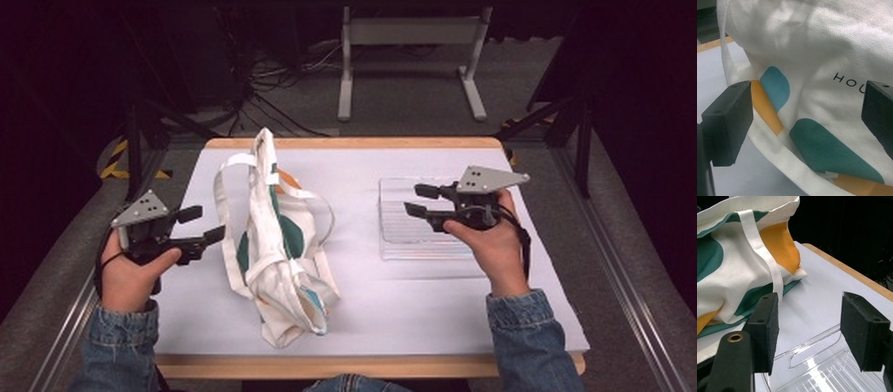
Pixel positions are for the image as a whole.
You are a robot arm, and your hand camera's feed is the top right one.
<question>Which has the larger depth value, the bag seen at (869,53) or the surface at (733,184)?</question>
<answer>The surface at (733,184).</answer>
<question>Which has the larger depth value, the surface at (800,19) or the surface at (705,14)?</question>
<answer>The surface at (705,14).</answer>
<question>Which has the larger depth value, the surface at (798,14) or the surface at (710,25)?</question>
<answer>The surface at (710,25).</answer>
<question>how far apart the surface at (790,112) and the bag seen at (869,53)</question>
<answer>Around 0.107 m.</answer>
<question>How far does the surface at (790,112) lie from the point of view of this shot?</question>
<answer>Around 0.203 m.</answer>
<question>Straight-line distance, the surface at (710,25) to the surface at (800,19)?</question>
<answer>Around 1.925 m.</answer>
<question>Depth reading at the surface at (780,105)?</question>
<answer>Around 0.212 m.</answer>
